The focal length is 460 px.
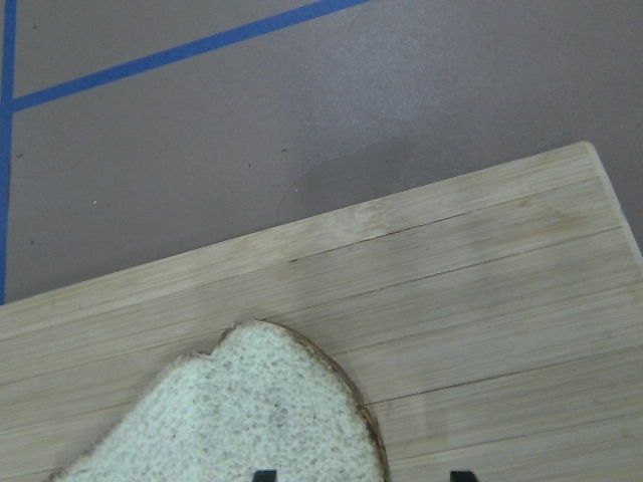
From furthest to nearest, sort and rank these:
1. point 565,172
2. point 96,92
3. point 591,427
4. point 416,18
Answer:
point 96,92
point 416,18
point 565,172
point 591,427

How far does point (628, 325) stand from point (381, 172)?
0.124 m

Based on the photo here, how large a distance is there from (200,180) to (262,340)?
10.4 cm

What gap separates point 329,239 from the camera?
212 millimetres

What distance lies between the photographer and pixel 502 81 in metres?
0.230

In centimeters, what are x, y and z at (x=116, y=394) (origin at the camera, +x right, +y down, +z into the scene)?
(-9.8, 7.4, 22.0)

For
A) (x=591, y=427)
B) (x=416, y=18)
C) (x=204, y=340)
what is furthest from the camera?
(x=416, y=18)

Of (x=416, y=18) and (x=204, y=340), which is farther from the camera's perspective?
(x=416, y=18)

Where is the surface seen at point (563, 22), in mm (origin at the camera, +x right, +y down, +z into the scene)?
(120, -108, 230)

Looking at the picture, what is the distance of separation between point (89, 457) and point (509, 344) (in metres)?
0.187

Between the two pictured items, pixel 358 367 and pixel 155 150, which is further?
pixel 155 150

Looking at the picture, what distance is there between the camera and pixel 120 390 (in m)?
0.220

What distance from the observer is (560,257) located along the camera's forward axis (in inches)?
7.36

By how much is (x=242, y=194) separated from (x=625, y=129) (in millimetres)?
187

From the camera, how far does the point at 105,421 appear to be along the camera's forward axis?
0.715 feet

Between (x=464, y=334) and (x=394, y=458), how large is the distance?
0.057m

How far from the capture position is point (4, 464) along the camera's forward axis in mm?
225

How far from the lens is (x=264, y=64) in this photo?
0.265m

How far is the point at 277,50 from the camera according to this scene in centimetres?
26.5

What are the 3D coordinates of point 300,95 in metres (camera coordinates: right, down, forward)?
(-0.011, -0.079, 0.255)

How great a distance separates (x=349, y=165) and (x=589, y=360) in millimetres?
137

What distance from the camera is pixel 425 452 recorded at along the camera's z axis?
18.2 cm

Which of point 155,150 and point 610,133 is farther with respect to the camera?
point 155,150
